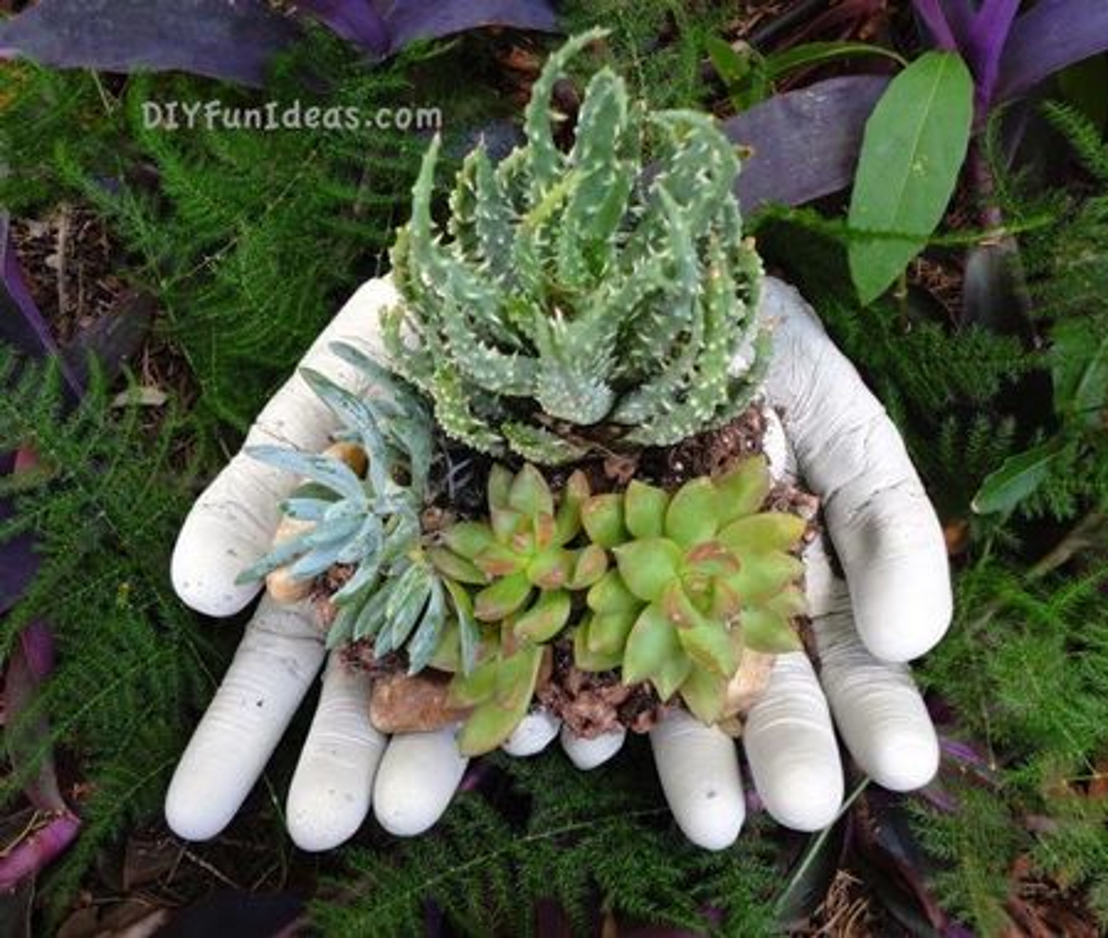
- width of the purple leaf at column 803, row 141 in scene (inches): 1.4
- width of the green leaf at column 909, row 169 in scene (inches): 1.2
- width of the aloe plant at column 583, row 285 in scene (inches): 4.1
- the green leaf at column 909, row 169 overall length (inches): 3.2
